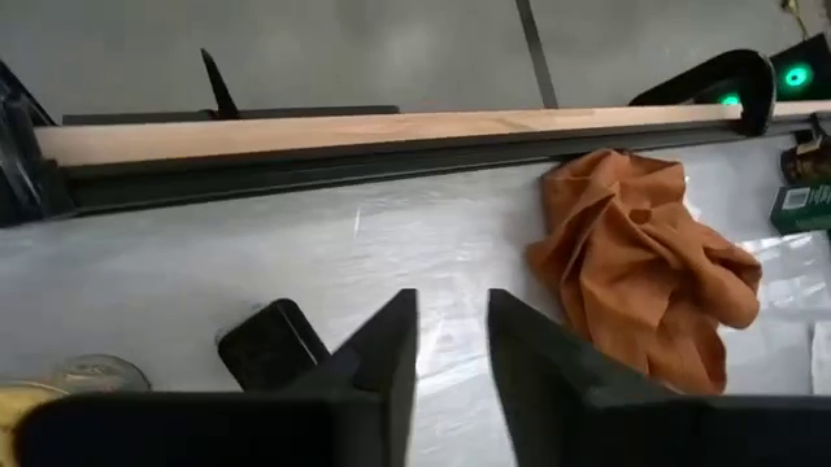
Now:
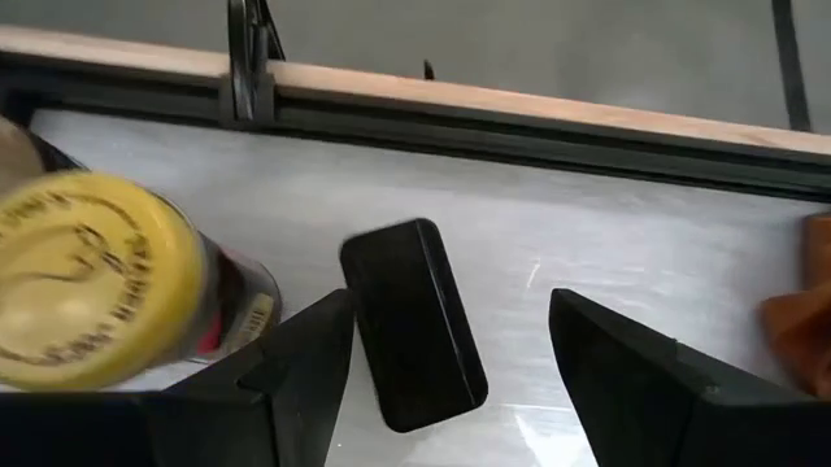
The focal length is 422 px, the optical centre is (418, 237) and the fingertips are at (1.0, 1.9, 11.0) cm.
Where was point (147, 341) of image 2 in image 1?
out of view
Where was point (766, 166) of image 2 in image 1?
[518, 148]
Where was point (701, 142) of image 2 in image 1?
[471, 138]
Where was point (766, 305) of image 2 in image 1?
[529, 249]
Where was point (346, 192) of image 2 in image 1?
[180, 257]
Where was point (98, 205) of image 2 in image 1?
out of view
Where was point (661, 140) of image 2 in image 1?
[442, 143]
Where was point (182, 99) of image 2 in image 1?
out of view
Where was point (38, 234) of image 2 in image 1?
out of view
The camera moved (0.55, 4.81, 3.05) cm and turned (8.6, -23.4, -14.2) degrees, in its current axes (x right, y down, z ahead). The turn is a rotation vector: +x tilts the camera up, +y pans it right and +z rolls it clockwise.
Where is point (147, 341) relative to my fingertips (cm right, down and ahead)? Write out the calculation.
Match in image 1: out of view, so can't triangulate
Depth by eye ~ 9.1 cm
Right of the camera = (x - centre x) * depth / focal length = (147 - 418) * 9.1 / 422 = -5.8 cm
Down from the camera = (y - centre y) * depth / focal length = (341 - 237) * 9.1 / 422 = 2.2 cm
From the fingertips = (right, down, depth) - fingertips = (-5.8, 2.2, 9.1) - (1.0, 1.9, 11.0) = (-6.8, 0.3, -1.9) cm
Would closing now pinch that exact spot? no
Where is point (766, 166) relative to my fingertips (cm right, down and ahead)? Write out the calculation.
Match in image 1: (518, 148)
Lens distortion: small
With the camera's turn undone = (518, 148) rotated by (-8.6, 23.4, 14.2) degrees = (743, 258)
Shift in y = 258 - 166 = 92 px
Pixels from centre = 258 - 237 = 21 px
Depth = (focal length * move down - pixels from centre * move ahead) / shift = (422 * 4.81 - 21 * 3.05) / 92 = (2029.82 - 64.05) / 92 = 1965.77 / 92 = 21.4 cm
Right of the camera ~ 17.9 cm
Down from the camera ~ -3.6 cm
From the fingertips = (right, down, depth) - fingertips = (17.9, -3.6, 21.4) - (1.0, 1.9, 11.0) = (16.9, -5.5, 10.4) cm
Would closing now pinch that exact spot? no
